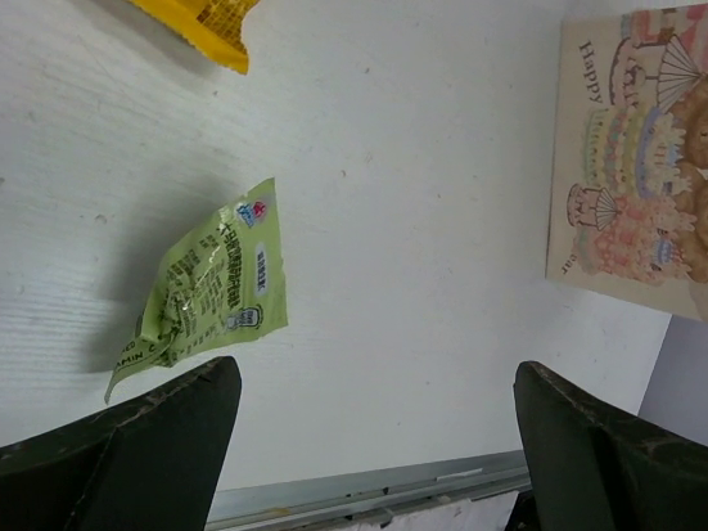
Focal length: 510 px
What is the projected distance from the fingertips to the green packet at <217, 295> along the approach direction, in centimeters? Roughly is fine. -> 6 cm forward.
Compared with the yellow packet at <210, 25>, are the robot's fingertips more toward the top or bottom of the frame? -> The robot's fingertips are closer to the bottom edge than the yellow packet at <210, 25>.
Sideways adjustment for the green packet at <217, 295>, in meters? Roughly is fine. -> About 0.07 m left.
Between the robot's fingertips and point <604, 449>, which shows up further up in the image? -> The robot's fingertips are further up in the image.
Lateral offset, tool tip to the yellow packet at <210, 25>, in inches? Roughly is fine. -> 3 in left to line up with the yellow packet at <210, 25>.
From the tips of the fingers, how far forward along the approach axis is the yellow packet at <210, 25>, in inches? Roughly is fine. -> Approx. 5 in.
